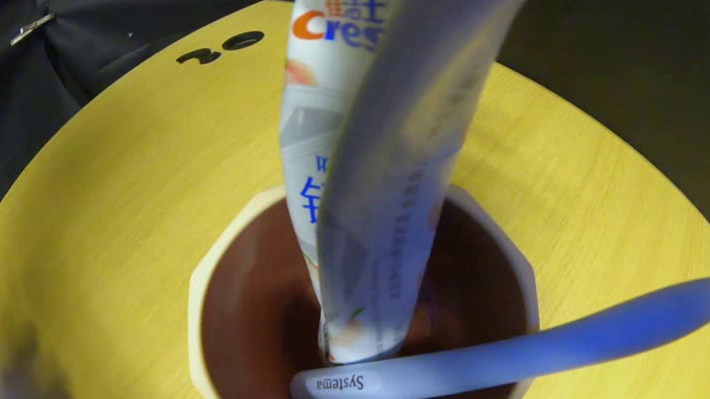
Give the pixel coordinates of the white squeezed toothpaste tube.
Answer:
[381, 138]

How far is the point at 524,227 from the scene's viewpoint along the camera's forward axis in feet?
0.647

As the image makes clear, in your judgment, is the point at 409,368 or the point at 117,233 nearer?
the point at 409,368

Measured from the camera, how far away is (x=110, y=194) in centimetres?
23.1

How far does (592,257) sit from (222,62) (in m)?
0.412

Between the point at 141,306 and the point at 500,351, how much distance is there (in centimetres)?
22.9

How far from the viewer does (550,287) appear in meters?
0.175

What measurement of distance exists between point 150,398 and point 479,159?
0.309 metres

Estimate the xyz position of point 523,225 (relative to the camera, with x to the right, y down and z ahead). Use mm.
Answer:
(115, 16, 198)

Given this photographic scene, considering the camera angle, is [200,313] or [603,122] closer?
[200,313]

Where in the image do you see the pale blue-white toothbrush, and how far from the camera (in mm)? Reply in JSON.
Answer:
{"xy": [577, 329], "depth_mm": 39}

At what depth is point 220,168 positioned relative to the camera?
0.233 m

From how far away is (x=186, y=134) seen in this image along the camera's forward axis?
25.7 centimetres

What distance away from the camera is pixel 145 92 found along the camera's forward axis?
304 mm

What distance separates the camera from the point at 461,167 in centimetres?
22.4

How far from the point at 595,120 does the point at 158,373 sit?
1.449 feet

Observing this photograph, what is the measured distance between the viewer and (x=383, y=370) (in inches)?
2.34

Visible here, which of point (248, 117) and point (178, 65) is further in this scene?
point (178, 65)

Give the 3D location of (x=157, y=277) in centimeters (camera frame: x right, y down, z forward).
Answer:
(-14.1, 5.6, 19.0)
